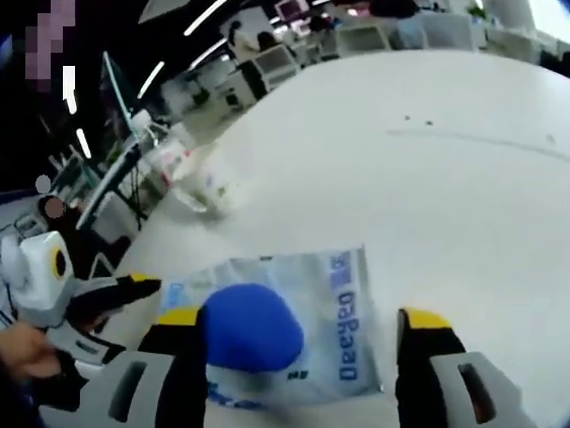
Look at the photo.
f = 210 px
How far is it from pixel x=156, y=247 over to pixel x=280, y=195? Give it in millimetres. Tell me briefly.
I get 245 mm.

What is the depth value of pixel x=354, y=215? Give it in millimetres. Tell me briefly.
Around 185 mm.

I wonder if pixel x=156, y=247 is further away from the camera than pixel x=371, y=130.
Yep.

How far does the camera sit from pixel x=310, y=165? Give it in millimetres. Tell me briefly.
It's roughly 263 mm from the lens.

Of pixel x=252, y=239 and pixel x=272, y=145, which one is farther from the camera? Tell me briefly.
Pixel x=272, y=145 is more distant.

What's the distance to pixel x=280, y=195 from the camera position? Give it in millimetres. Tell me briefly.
252 mm or so.

